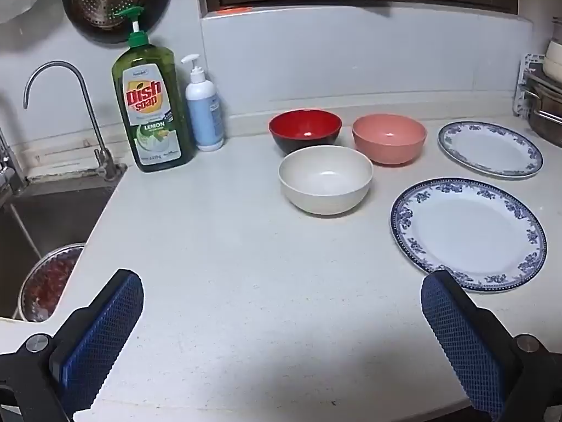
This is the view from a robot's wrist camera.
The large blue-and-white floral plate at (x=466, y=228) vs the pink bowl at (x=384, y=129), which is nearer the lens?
The large blue-and-white floral plate, by the look of it.
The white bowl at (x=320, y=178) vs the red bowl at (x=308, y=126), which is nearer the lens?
The white bowl, by the look of it.
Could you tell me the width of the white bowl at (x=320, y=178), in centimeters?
Around 12.0 centimeters across.
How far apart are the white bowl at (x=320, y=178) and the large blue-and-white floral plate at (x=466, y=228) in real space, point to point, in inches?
My estimate is 8.5 inches.
